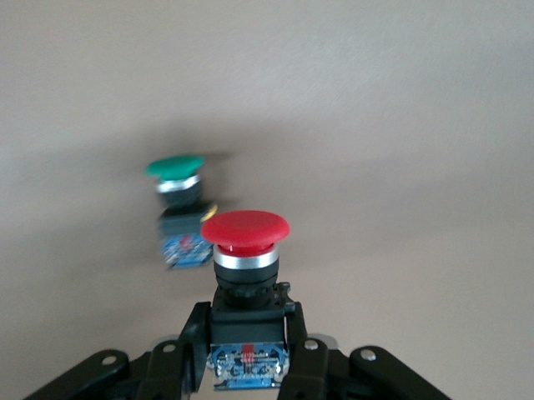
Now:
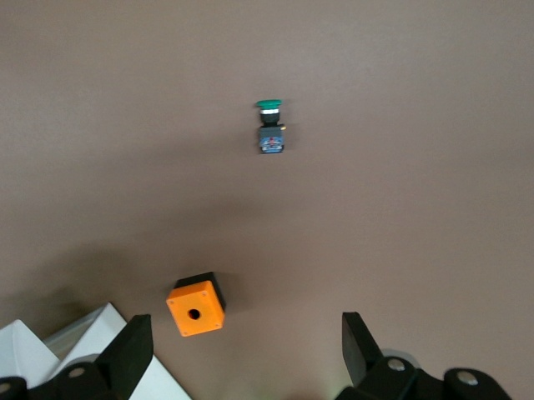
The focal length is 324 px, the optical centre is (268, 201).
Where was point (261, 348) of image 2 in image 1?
out of view
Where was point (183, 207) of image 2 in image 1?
[37, 358]
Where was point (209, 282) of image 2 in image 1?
out of view
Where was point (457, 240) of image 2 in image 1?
out of view
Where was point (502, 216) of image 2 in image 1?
out of view
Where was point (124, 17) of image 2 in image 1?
out of view
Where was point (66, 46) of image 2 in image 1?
out of view
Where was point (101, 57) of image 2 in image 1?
out of view
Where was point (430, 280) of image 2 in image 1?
out of view
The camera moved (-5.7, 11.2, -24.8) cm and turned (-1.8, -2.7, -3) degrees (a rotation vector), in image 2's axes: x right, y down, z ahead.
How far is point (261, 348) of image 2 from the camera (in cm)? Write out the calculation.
Match in image 1: out of view, so can't triangulate
Depth: about 64.2 cm
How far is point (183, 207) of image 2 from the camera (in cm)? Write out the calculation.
Match in image 1: (37, 358)
Lens distortion: small
Corrected for the turn = (37, 358) rotated by (1.8, 2.7, 3) degrees = (55, 330)
Shift in x = 55 - 183 = -128 px
Pixels from centre = 55 - 268 = -213 px
Depth = (focal length * move right - pixels from centre * move ahead) / shift = (324 * (-5.7) - (-213) * (-24.8)) / (-128) = (-1846.8 - 5282.4) / (-128) = -7129.2 / (-128) = 55.7 cm
